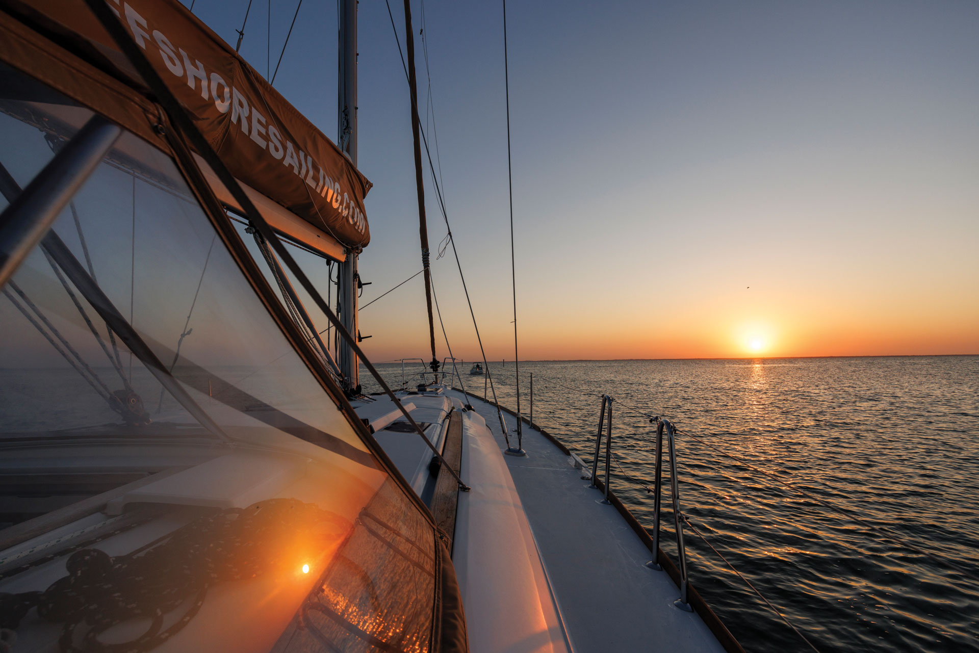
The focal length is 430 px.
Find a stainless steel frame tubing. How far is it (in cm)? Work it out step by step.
Pixel: (677, 522)
Edge pixels: (668, 422), (687, 610)
Size in the image = √((687 − 668)² + (610 − 422)²) = 189 px
Real size ≈ 60.0 cm
Depth = focal length × real size / size in the image = 430 × 60.0 / 189 = 136.5 cm
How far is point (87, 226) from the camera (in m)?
0.629
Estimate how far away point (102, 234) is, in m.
0.645
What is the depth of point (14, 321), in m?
0.568
